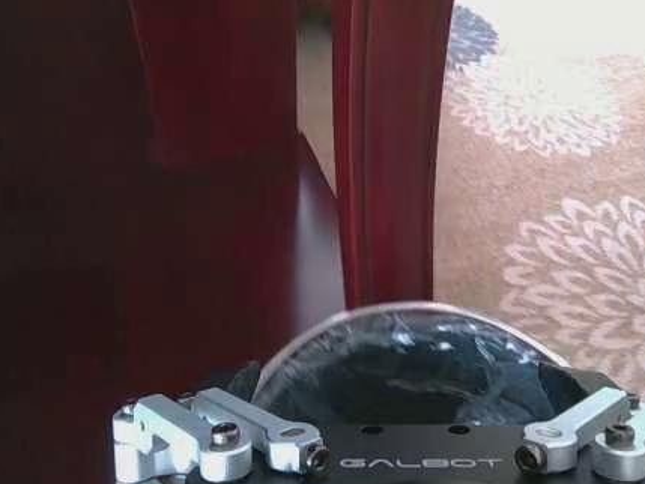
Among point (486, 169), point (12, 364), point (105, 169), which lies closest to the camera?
point (12, 364)

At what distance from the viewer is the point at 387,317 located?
1.232ft

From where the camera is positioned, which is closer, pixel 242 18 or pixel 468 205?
pixel 242 18

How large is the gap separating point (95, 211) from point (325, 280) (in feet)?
0.933

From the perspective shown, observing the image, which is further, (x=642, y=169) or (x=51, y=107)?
(x=642, y=169)

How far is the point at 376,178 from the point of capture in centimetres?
40.5

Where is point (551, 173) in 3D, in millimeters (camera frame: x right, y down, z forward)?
(355, -107, 884)

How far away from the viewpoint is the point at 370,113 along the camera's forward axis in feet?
1.228

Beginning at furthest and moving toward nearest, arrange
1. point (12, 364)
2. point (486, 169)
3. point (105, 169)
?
point (486, 169), point (105, 169), point (12, 364)

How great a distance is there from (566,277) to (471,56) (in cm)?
58.1

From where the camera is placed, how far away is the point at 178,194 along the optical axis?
0.728 m

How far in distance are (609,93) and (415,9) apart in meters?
0.881

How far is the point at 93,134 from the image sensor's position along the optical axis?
70.1 centimetres

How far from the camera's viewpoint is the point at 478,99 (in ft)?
3.374

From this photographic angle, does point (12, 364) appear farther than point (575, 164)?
No

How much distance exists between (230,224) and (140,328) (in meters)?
0.163

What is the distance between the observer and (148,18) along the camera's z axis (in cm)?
63.9

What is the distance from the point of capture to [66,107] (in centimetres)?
67.1

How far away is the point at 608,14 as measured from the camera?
4.286 ft

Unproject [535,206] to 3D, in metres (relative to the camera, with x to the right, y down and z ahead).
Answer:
(0.311, -0.052, 0.832)

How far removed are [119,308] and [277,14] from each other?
37.2 centimetres

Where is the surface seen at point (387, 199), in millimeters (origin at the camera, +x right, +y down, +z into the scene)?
(47, -31, 417)

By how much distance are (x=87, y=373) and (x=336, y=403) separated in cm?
29.1
